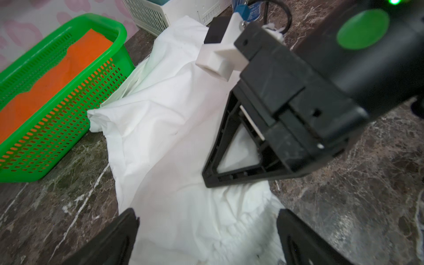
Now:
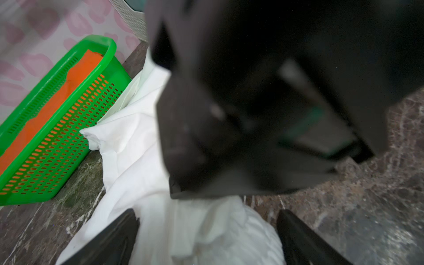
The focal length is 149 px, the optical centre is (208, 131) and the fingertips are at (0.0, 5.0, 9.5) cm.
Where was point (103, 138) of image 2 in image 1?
[114, 121]
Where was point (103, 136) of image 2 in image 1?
[115, 119]
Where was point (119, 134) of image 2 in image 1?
[128, 119]
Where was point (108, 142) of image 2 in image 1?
[117, 125]
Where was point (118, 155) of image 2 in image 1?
[123, 138]
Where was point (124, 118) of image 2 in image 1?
[135, 103]
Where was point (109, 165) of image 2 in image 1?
[114, 147]
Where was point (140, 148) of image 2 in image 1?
[148, 133]
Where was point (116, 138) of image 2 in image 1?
[124, 122]
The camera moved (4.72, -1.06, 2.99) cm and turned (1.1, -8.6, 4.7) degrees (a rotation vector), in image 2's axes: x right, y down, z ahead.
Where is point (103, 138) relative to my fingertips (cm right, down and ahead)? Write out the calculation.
Match in image 1: (114, 121)
Lens distortion: small
Without the rotation = (114, 121) rotated by (-1.1, 8.6, -4.7) degrees = (142, 131)
Shift in x = 142 - 103 = 39 px
Pixels from centre = 142 - 208 = -66 px
Depth = (focal length * move right - pixels from centre * move ahead) / shift = (149 * 4.72 - (-66) * 2.99) / 39 = (703.28 - (-197.34)) / 39 = 900.62 / 39 = 23.1 cm
Right of the camera = (x - centre x) * depth / focal length = (103 - 208) * 23.1 / 149 = -16.3 cm
Down from the camera = (y - centre y) * depth / focal length = (138 - 131) * 23.1 / 149 = 1.1 cm
Offset = (right, down, depth) - fingertips = (-16.3, 1.1, 23.1) - (0.0, 5.0, 9.5) = (-16.3, -3.9, 13.6) cm
If I closed now, would that point be between the fingertips? no
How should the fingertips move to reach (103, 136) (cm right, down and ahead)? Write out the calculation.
Match in image 1: (115, 119)
Lens distortion: small
Without the rotation = (115, 119) rotated by (-1.1, 8.6, -4.7) degrees = (143, 129)
Shift in x = 143 - 103 = 40 px
Pixels from centre = 143 - 208 = -65 px
Depth = (focal length * move right - pixels from centre * move ahead) / shift = (149 * 4.72 - (-65) * 2.99) / 40 = (703.28 - (-194.35)) / 40 = 897.63 / 40 = 22.4 cm
Right of the camera = (x - centre x) * depth / focal length = (103 - 208) * 22.4 / 149 = -15.8 cm
Down from the camera = (y - centre y) * depth / focal length = (136 - 131) * 22.4 / 149 = 0.8 cm
Offset = (right, down, depth) - fingertips = (-15.8, 0.8, 22.4) - (0.0, 5.0, 9.5) = (-15.8, -4.2, 12.9) cm
If I closed now, would that point be between the fingertips? no
